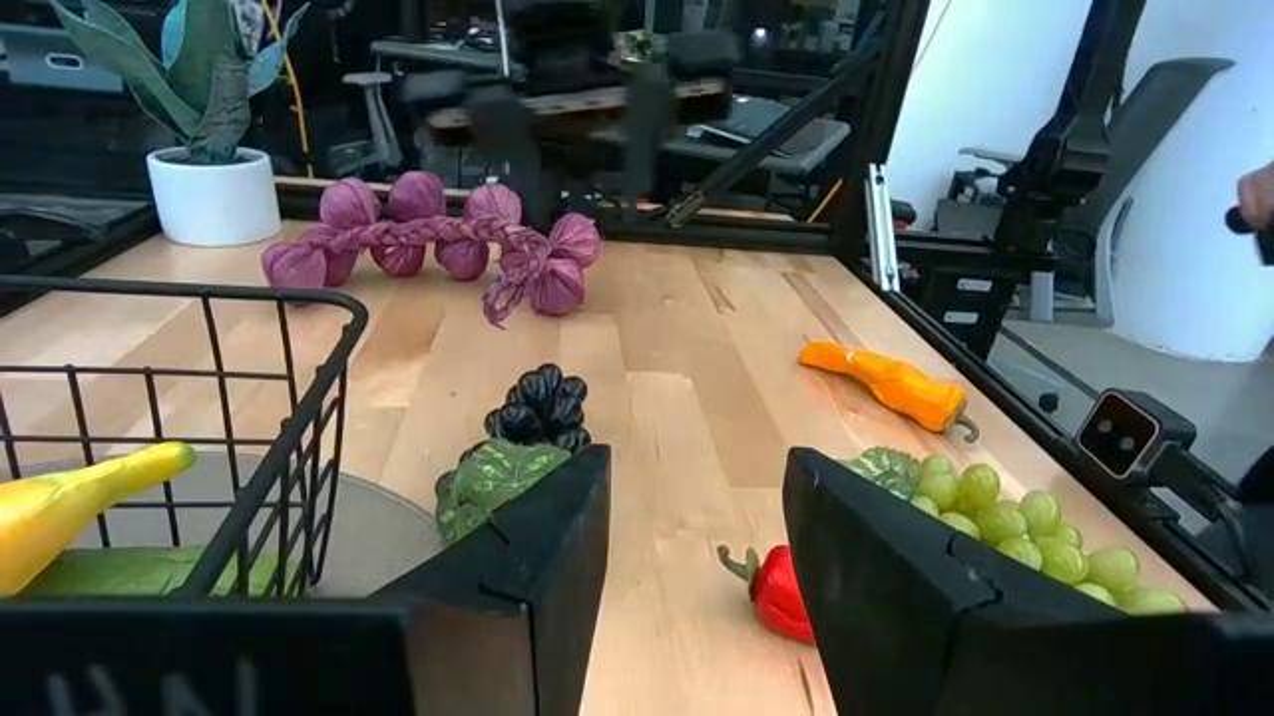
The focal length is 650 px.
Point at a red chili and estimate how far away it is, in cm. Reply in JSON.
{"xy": [771, 577], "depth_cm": 28.5}
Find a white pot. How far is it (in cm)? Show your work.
Pixel: (213, 199)
Edge pixels: (213, 166), (213, 245)
Size in the image = 245 - 166 = 79 px
Real size ~ 8.0 cm
Distance from the camera = focal length * real size / size in the image = 650 * 8.0 / 79 = 65.8 cm
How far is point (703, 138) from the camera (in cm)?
112.2
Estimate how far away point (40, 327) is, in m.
0.465
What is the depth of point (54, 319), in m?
0.479
